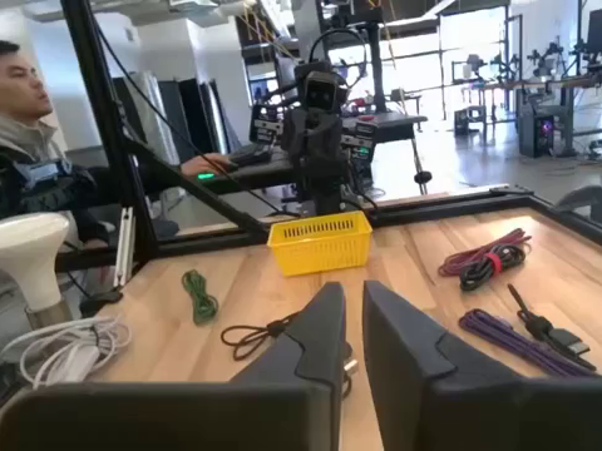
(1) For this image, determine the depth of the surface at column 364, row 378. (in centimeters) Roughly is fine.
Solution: I'd say 37 cm.
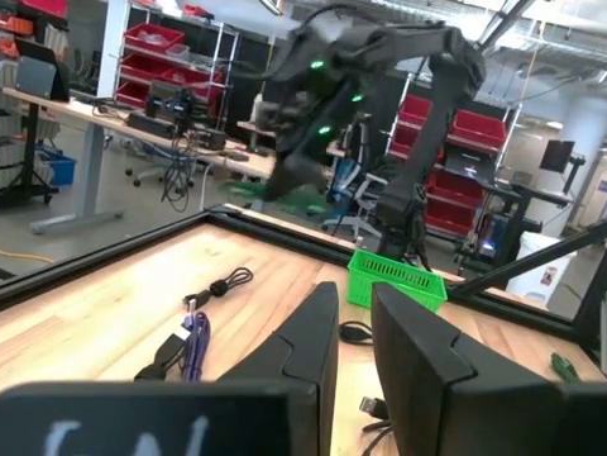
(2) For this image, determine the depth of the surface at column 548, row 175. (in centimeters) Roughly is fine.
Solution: I'd say 370 cm.
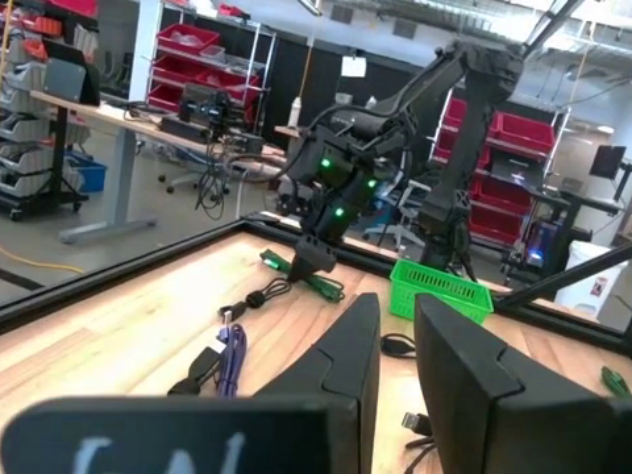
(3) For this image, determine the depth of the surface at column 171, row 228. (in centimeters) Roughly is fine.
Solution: I'd say 320 cm.
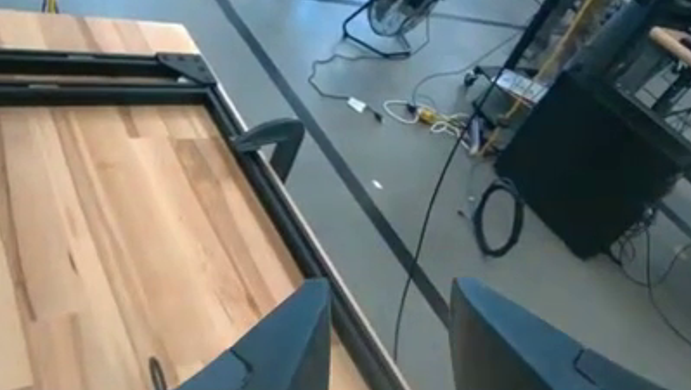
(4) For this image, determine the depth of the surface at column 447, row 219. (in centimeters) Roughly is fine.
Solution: I'd say 223 cm.
